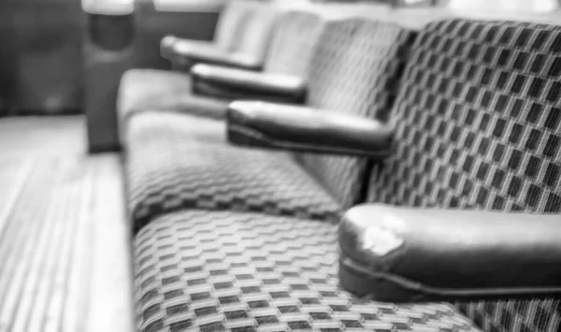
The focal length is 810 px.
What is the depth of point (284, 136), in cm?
164.0
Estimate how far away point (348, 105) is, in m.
1.85
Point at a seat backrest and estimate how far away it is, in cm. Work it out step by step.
Location: (352, 89)
Endpoints: (332, 194), (367, 20)
Size in the image = √((367 − 332)² + (194 − 20)²) = 177 px
Actual size ≈ 40.4 cm
Depth = focal length × actual size ÷ size in the image = 810 × 40.4 ÷ 177 = 184.9 cm
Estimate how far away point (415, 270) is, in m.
1.08
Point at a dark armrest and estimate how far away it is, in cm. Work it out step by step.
Location: (305, 129)
Endpoints: (228, 120), (391, 138)
Size in the image = √((391 − 228)² + (138 − 120)²) = 164 px
Actual size ≈ 33.1 cm
Depth = focal length × actual size ÷ size in the image = 810 × 33.1 ÷ 164 = 163.5 cm
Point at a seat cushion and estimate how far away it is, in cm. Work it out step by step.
Location: (212, 173)
Endpoints: (128, 154), (338, 205)
Size in the image = √((338 − 128)² + (205 − 154)²) = 216 px
Actual size ≈ 48.8 cm
Depth = focal length × actual size ÷ size in the image = 810 × 48.8 ÷ 216 = 183.0 cm
